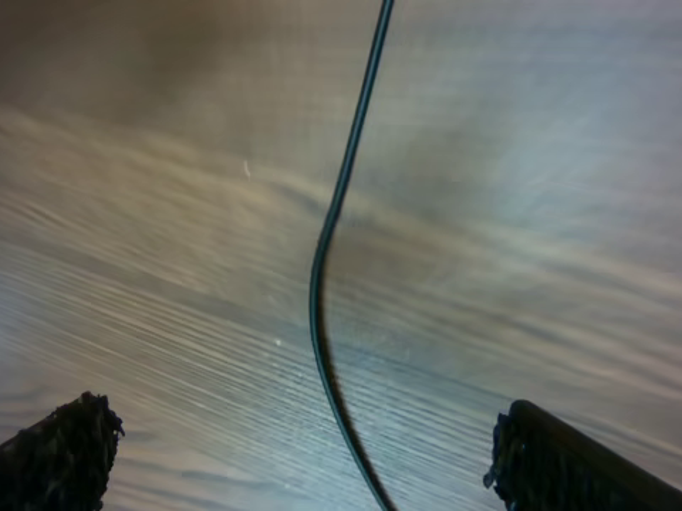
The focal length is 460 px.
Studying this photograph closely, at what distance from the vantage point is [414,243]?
213 millimetres

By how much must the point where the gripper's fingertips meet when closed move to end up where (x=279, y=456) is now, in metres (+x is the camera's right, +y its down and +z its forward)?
(-0.027, 0.073, 0.149)

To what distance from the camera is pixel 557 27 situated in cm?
18.9

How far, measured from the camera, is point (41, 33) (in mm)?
240

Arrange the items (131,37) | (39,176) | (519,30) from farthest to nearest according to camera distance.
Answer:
(39,176) → (131,37) → (519,30)

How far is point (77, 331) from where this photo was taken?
0.861ft

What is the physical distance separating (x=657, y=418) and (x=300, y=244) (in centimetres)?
17.2

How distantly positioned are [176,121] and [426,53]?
0.13 m

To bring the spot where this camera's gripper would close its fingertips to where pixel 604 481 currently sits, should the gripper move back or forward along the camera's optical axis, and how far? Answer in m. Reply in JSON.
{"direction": "back", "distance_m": 0.027}

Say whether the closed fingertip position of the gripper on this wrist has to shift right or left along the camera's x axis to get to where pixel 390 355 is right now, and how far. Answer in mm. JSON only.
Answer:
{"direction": "right", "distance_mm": 29}

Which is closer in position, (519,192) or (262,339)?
(519,192)

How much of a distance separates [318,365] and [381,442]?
49 millimetres

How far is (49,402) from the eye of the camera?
27.5 centimetres

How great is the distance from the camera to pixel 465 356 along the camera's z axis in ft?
0.71

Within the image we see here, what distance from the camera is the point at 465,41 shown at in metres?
0.20

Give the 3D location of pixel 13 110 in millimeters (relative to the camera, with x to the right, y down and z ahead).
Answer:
(-188, -84, 251)

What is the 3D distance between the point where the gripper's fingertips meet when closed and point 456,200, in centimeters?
13.8

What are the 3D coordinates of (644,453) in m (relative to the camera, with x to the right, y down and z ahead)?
(0.130, 0.085, 0.204)

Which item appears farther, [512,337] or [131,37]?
[131,37]

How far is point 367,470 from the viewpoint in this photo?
0.23 metres

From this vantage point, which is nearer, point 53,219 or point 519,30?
point 519,30

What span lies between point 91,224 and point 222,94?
10.6 centimetres

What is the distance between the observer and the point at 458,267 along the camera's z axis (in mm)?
210

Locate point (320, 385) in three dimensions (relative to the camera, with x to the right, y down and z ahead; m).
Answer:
(-0.011, 0.066, 0.233)

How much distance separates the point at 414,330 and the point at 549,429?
5.33 inches

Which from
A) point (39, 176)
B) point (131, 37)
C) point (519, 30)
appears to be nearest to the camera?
point (519, 30)

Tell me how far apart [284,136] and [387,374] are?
4.89 inches
